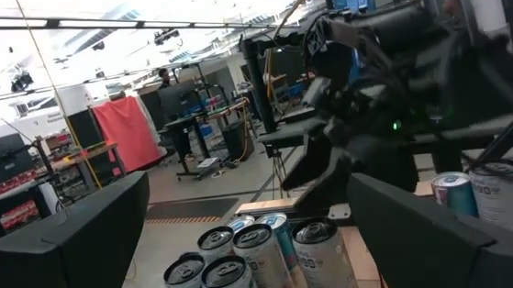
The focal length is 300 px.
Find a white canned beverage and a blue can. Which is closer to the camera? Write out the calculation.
White canned beverage: pixel (214, 243), depth ≈ 40.4 cm
Blue can: pixel (451, 183), depth ≈ 45.6 cm
Comparison: 40.4 < 45.6
Closer to the camera: white canned beverage
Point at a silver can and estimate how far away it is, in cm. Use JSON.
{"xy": [184, 272], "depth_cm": 35.6}
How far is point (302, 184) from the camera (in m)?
0.381
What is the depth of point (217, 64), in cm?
548.7
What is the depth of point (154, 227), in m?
3.385
